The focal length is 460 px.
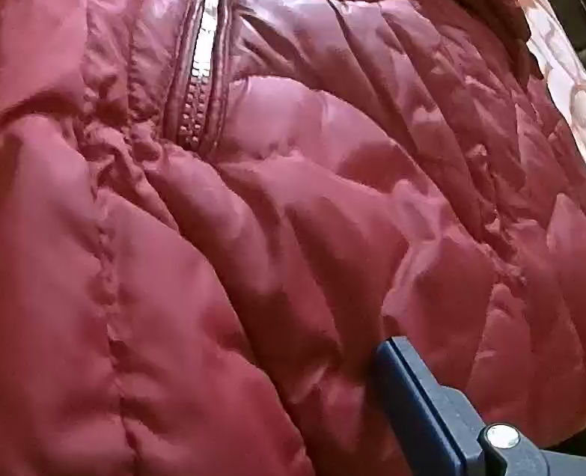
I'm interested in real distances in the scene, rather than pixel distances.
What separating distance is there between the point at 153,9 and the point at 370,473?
0.142 metres

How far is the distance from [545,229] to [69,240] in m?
0.278

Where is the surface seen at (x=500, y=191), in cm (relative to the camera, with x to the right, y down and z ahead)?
(11.3, -2.4, 23.2)

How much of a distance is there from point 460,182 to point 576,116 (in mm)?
601

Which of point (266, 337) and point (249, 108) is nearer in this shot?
point (266, 337)

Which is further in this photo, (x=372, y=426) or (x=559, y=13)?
(x=559, y=13)

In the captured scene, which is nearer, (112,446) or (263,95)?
(112,446)

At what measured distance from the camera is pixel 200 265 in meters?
0.090

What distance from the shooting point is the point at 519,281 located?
207 mm

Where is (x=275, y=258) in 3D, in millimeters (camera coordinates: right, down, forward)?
(-4, 4, 101)

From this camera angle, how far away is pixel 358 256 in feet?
0.389

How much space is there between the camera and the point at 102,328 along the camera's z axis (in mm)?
70

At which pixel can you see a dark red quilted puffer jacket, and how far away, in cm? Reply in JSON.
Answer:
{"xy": [290, 149], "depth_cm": 12.7}

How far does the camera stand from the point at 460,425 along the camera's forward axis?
0.083 m

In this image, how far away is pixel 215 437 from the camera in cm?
7.7

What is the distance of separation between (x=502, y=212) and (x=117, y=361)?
0.699 ft

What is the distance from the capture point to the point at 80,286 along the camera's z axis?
0.070m

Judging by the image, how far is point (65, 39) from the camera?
0.088 meters
